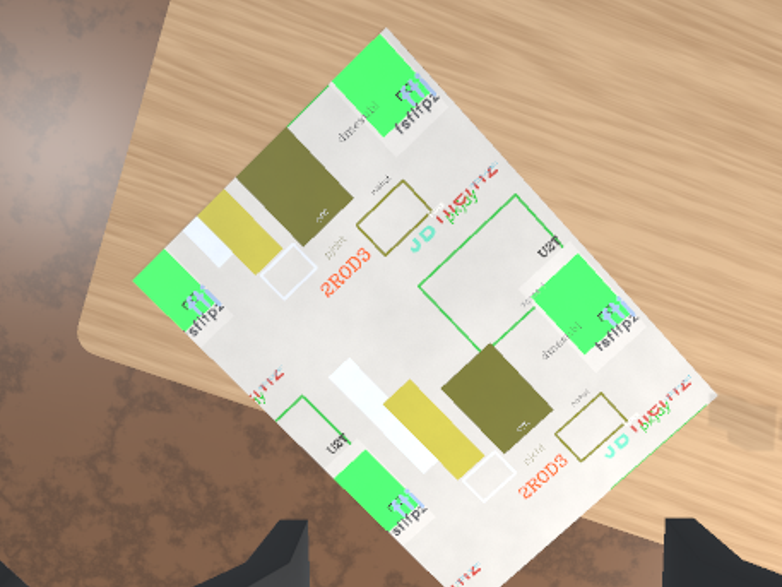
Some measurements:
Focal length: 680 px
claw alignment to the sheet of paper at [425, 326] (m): left: 0.015, up: 0.005
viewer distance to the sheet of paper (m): 0.415
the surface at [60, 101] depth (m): 0.392
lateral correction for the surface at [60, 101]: left
